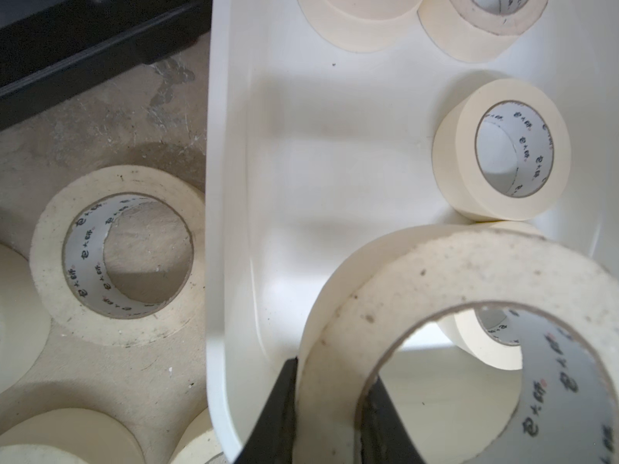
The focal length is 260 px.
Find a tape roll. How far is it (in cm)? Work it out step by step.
Pixel: (110, 319)
Endpoints: (117, 166), (117, 345)
Span in pixels = 345 - 166 = 179 px
Actual span ≈ 11.3 cm
Distance from the camera = focal length * actual span / span in pixels = 260 * 11.3 / 179 = 16.4 cm
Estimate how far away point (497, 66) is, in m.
0.268
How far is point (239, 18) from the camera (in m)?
0.150
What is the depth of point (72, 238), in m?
0.174
